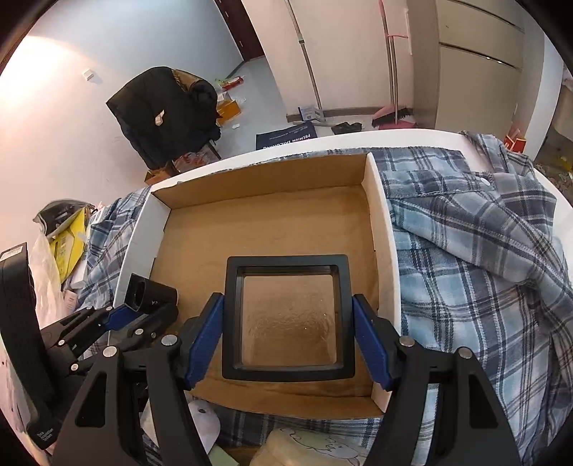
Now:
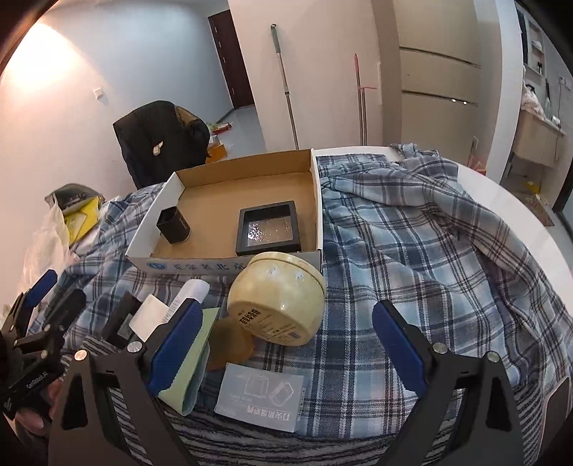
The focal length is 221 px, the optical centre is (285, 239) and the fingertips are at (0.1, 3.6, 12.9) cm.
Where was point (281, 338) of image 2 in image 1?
out of view
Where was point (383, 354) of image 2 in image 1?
out of view
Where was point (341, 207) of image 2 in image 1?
[415, 274]
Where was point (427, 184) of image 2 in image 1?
[538, 258]
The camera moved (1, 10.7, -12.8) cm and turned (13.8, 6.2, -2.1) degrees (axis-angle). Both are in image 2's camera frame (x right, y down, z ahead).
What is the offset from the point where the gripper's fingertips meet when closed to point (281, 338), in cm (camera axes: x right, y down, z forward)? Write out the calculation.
Match in image 1: out of view, so can't triangulate
Depth by eye ≈ 15.9 cm
Right of the camera ≈ -0.3 cm
Down from the camera ≈ 7.6 cm
Offset = (right, down, depth) - fingertips = (-0.3, 7.6, 15.9) - (0.1, 3.6, 12.9) = (-0.4, 4.0, 3.0) cm
Would closing now pinch that exact spot? no
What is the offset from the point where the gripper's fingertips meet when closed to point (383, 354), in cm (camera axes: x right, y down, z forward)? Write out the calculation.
Match in image 1: out of view, so can't triangulate
Depth by eye ≈ 15.0 cm
Right of the camera ≈ 8.0 cm
Down from the camera ≈ 9.4 cm
Offset = (right, down, depth) - fingertips = (8.0, 9.4, 15.0) - (0.1, 3.6, 12.9) = (7.9, 5.8, 2.1) cm
Would closing now pinch that exact spot? no
